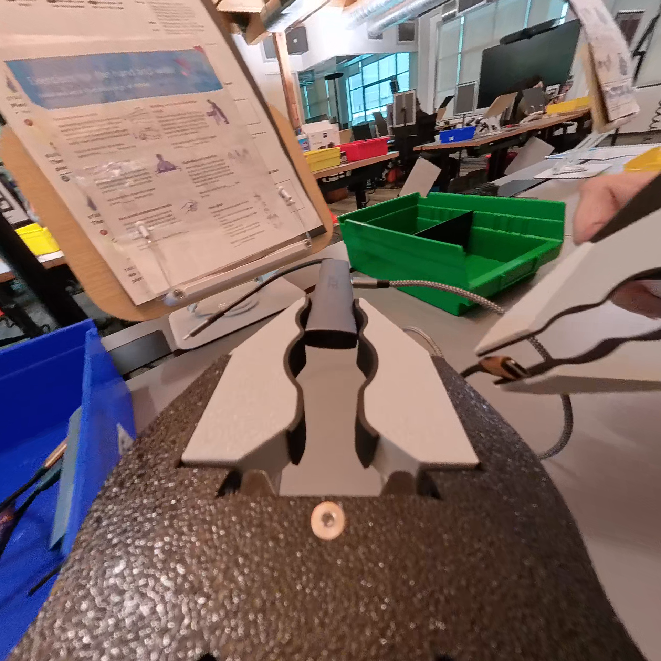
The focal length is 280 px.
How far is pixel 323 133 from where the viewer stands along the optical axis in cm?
219.4

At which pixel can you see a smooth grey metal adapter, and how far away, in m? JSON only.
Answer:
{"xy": [332, 307], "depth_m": 0.127}

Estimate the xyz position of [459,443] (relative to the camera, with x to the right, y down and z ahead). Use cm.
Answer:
(3.2, 2.8, 6.8)

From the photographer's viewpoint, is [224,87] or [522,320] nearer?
[522,320]

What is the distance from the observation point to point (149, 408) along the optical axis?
330 millimetres

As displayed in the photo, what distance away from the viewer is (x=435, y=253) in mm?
350

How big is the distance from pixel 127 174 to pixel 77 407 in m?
0.282

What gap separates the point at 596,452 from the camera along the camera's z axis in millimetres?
212

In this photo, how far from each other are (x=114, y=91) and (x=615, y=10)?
28.200 ft

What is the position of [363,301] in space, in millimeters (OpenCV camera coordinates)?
(15, -14, 130)

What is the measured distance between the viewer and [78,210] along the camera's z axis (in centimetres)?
29.8

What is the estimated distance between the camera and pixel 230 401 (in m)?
0.078

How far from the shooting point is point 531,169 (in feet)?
3.674

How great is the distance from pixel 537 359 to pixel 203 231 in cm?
41.8

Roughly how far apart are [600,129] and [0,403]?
138.8 centimetres

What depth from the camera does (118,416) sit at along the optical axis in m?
0.265

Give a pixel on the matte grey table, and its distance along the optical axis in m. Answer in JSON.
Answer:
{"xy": [590, 501], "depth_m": 0.188}

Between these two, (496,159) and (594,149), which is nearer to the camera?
(594,149)

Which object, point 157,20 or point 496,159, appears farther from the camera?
point 496,159
